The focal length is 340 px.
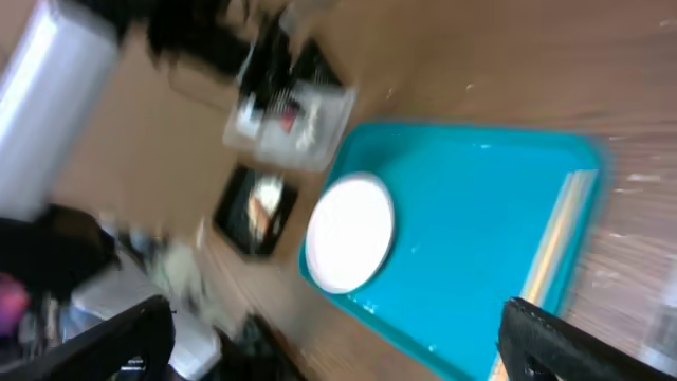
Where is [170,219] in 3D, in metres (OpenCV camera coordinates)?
(-0.452, 0.084, 0.939)

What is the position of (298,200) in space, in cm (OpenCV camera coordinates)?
(-7.8, 2.4, 73.7)

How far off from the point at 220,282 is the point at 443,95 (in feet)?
2.20

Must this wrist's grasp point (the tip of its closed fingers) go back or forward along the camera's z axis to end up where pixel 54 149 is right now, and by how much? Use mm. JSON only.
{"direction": "forward", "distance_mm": 220}

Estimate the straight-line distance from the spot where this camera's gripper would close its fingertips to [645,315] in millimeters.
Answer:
345

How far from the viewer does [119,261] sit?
1.217ft

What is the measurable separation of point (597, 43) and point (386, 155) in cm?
31.5

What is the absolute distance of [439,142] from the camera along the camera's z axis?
1.715 feet

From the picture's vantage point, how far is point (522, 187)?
409mm

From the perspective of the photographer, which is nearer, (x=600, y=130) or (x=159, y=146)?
(x=600, y=130)

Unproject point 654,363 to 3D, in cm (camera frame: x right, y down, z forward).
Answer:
(26.5, 14.5, 28.4)

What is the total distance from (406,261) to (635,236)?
0.25 m

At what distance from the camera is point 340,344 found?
524 mm

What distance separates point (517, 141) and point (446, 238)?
153 millimetres

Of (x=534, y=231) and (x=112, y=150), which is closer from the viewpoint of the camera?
(x=534, y=231)

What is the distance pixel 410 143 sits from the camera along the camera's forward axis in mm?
564

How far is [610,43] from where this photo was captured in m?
0.40

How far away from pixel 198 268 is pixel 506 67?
0.90 metres

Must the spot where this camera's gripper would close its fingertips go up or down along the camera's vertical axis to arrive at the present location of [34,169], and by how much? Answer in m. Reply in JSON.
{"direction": "up", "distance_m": 0.052}

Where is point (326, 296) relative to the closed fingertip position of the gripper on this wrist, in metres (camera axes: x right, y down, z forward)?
(-0.015, 0.147, 0.485)

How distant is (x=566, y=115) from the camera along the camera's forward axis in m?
0.40

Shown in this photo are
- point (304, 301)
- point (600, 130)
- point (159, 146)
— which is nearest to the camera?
point (600, 130)

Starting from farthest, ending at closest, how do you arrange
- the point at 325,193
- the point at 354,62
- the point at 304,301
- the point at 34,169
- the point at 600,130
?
the point at 354,62 > the point at 325,193 > the point at 304,301 > the point at 600,130 > the point at 34,169

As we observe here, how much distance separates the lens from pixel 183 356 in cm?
45.3

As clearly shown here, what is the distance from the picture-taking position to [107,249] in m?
0.36

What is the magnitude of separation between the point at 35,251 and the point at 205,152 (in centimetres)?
63.4

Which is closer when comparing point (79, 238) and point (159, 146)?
point (79, 238)
